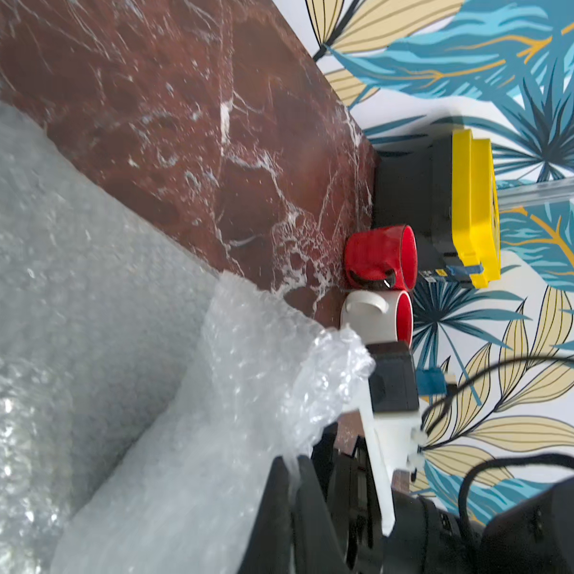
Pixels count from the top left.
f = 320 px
(1) Hey, how wide's the red mug at (382, 258)? Roughly is fine. Say it as you would aloud.
Solution: eleven centimetres
(2) How distant is the white mug at (375, 312) from the red mug at (382, 258)? Roughly is fine. Say it as you would aloud.
Solution: seven centimetres
(3) What is the distance between the camera and the red mug at (382, 258)? Roughly is fine. Say it as you would aloud.
Solution: forty-three centimetres
